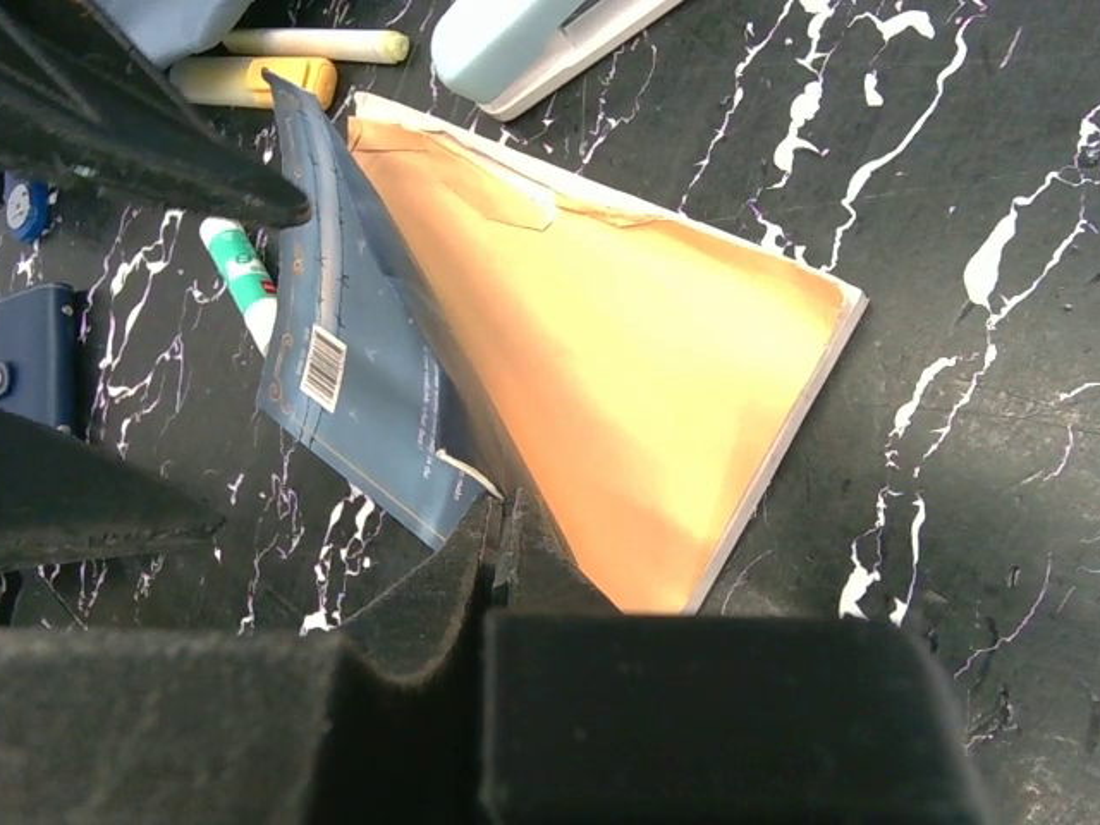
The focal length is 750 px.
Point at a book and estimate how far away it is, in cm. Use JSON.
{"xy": [635, 339], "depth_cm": 25.6}
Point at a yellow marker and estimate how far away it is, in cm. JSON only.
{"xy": [220, 81], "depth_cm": 36.7}
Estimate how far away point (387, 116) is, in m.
0.325
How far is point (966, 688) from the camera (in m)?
0.203
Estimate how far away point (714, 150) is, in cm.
25.0
